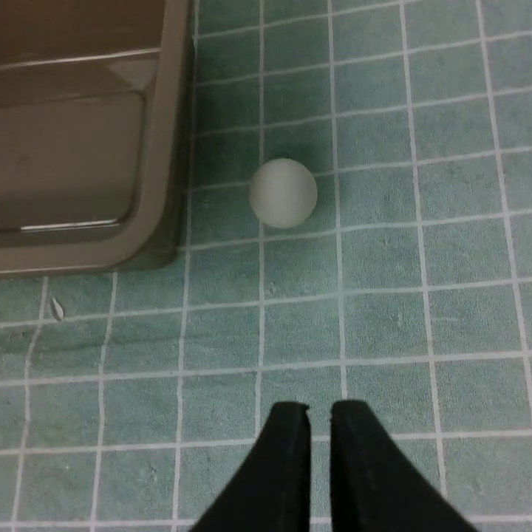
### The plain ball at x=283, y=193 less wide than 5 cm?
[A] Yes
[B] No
[A] Yes

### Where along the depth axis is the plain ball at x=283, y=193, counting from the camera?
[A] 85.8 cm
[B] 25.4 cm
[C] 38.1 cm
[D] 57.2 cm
[C] 38.1 cm

